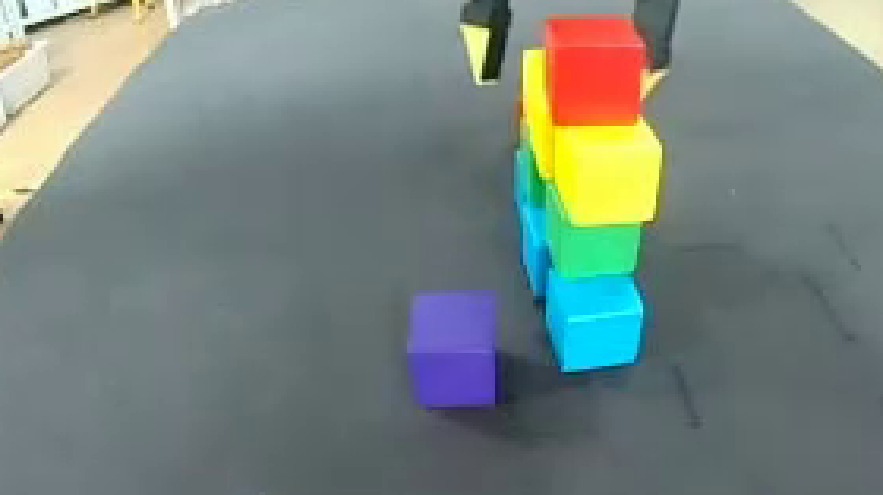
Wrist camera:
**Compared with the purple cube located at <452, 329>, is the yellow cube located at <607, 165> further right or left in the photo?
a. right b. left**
a.

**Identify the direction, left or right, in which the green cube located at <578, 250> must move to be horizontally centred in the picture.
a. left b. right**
a.

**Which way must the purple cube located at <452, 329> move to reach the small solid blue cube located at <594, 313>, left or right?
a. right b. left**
a.

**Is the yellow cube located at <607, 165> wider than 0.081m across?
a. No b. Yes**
a.

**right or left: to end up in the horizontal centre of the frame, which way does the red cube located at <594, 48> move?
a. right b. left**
b.

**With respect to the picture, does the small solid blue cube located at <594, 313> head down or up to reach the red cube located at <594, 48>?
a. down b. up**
b.

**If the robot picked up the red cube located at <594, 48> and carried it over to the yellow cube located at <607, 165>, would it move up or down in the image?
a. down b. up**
a.

